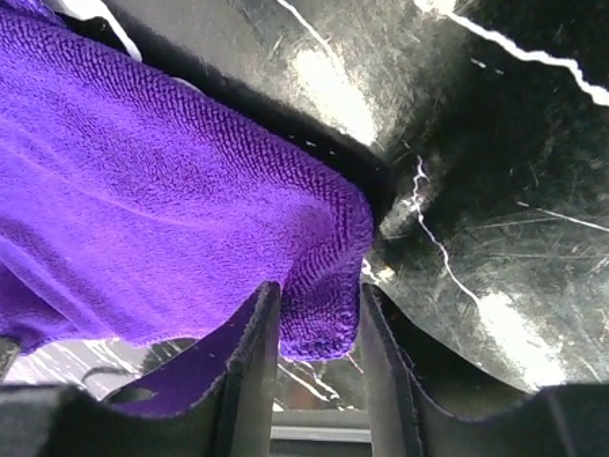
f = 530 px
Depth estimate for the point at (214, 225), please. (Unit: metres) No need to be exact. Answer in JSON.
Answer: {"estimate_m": 0.17}
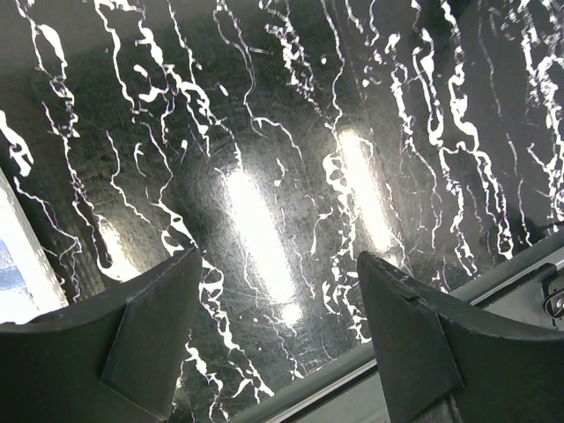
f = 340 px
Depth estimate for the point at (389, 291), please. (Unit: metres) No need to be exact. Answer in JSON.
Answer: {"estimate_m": 0.11}
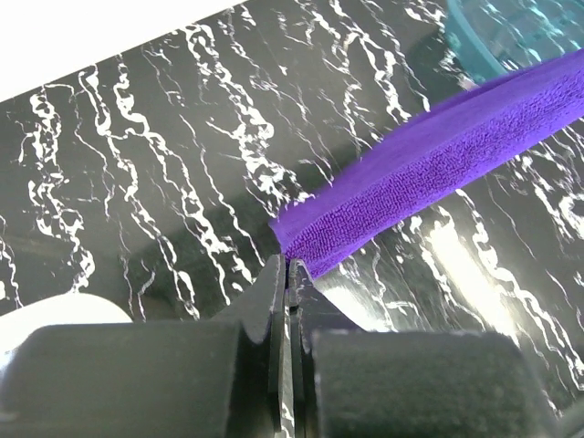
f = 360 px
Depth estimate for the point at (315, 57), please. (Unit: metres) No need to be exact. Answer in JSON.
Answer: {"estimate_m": 0.52}
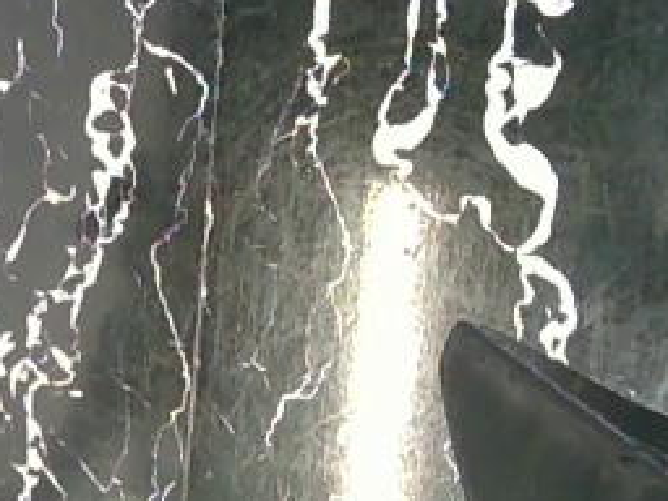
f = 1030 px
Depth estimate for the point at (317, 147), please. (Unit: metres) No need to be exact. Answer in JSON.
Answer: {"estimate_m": 0.38}
